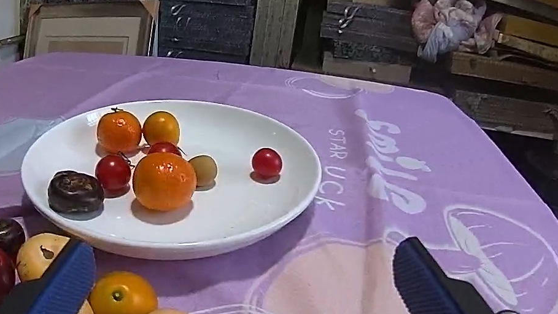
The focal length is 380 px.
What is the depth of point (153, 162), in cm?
26.3
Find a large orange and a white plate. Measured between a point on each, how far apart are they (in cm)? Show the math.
Large orange: at (164, 181), depth ≈ 25.8 cm
White plate: at (233, 215), depth ≈ 28.7 cm
Offset across the image ≈ 5.5 cm
Depth offset = 28.7 - 25.8 = 2.9 cm
Straight-line distance = √(offset across the image² + depth offset²) = √(5.5² + 2.9²) = 6.2 cm
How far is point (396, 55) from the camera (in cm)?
133.1
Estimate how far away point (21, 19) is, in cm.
148.7
